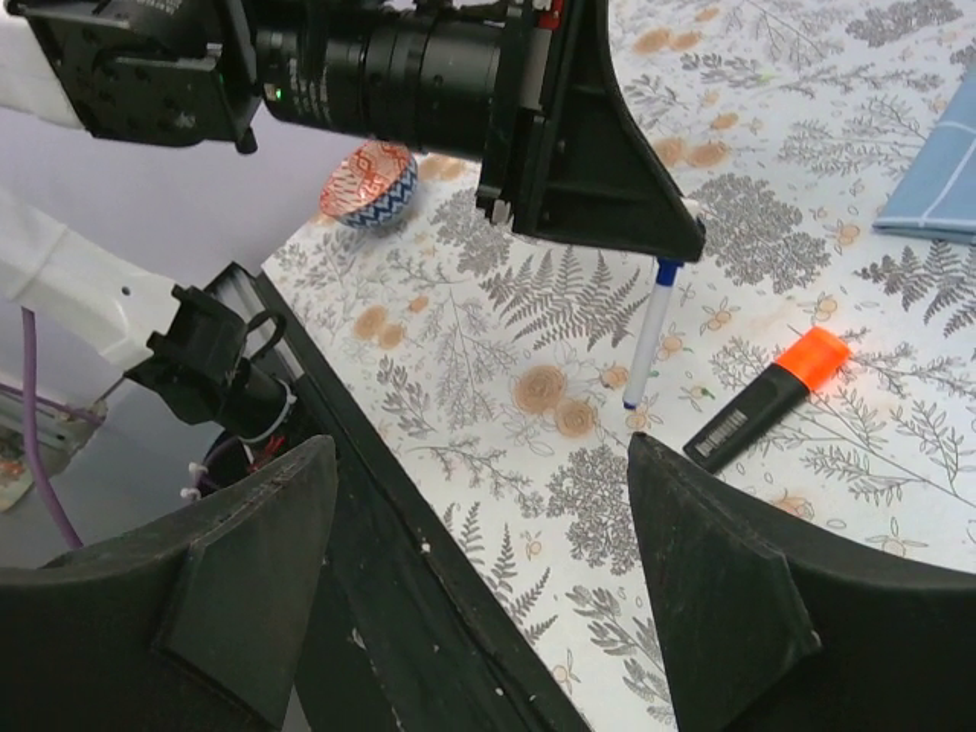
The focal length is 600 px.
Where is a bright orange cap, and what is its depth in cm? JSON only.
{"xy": [818, 354], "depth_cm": 33.3}
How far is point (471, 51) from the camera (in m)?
0.232
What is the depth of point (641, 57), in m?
0.599
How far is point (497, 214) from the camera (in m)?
0.243
